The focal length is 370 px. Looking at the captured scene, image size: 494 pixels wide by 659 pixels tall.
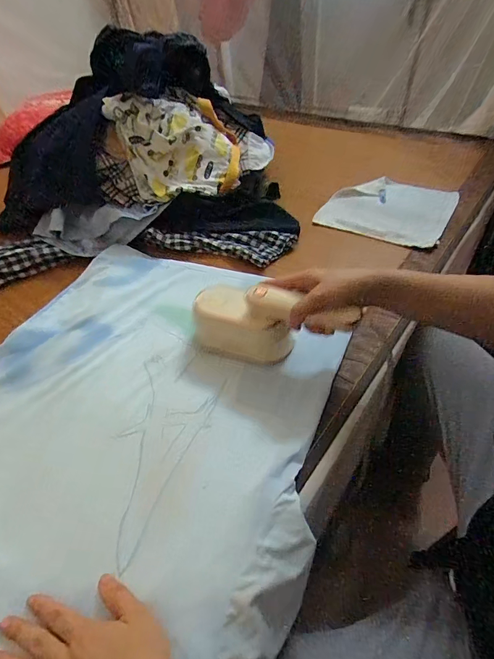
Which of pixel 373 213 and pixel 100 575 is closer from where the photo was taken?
pixel 100 575

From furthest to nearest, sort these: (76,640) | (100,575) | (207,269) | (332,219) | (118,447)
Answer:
(332,219)
(207,269)
(118,447)
(100,575)
(76,640)

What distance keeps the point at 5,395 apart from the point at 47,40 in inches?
56.46

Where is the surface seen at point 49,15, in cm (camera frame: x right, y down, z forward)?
(-68.8, -108.9, 127.6)

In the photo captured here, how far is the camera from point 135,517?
38.2 centimetres

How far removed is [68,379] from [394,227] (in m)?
0.629

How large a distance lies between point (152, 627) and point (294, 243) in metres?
0.578

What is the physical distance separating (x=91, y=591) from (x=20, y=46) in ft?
5.360

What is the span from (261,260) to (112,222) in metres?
0.290

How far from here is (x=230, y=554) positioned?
0.340m

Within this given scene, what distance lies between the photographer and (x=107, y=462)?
0.425 meters

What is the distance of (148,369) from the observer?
0.509 metres

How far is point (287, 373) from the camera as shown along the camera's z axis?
485 mm

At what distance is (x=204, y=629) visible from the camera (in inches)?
11.91

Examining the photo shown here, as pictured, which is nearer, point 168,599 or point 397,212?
point 168,599

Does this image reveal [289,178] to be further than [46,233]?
Yes

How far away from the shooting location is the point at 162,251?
2.289 ft

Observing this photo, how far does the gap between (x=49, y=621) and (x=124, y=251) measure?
55.8cm

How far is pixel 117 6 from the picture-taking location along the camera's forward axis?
1307 mm

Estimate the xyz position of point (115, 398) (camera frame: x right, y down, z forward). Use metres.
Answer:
(-0.171, 0.090, 0.478)

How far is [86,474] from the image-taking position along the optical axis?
41.8cm

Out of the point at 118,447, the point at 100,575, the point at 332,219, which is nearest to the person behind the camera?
the point at 100,575

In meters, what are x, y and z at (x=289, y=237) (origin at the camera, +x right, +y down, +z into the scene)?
(0.079, -0.169, 0.675)
